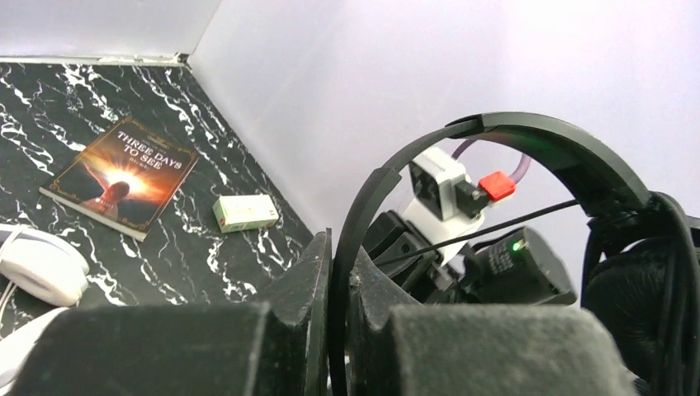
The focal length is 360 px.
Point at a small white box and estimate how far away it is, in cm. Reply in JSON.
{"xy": [245, 211], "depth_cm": 65.4}
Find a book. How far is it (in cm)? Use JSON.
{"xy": [120, 173], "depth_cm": 55.8}
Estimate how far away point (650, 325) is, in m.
0.121
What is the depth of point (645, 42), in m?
0.461
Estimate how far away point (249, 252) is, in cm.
65.2
